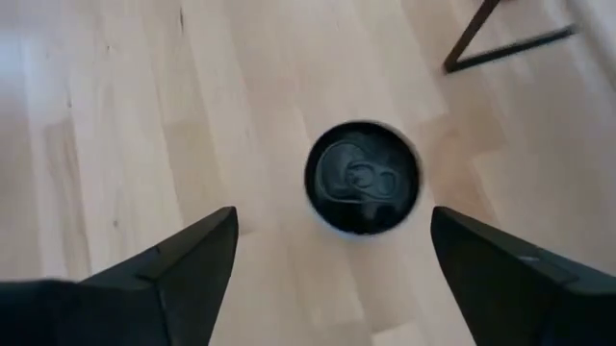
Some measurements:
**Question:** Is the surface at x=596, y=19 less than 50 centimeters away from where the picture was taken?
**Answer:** yes

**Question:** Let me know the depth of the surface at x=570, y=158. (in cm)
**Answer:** 29.5 centimeters

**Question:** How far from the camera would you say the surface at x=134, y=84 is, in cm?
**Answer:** 33.6 centimeters

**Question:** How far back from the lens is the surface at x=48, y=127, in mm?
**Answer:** 331 millimeters

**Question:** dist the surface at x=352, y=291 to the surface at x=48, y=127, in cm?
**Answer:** 35.8 centimeters

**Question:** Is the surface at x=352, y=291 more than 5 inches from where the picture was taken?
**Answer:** yes

